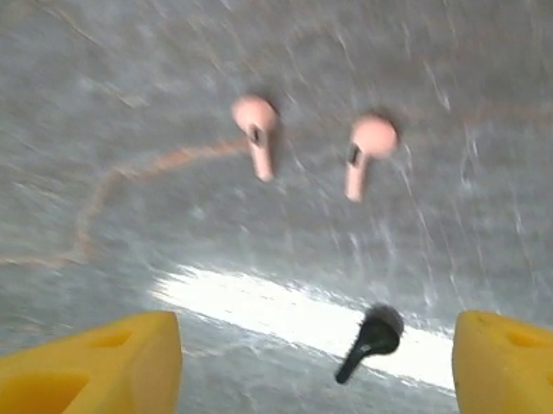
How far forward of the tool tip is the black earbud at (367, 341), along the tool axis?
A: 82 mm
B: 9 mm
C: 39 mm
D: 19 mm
A
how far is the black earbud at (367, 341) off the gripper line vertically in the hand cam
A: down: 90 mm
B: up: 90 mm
A
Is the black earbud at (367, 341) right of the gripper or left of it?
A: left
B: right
B
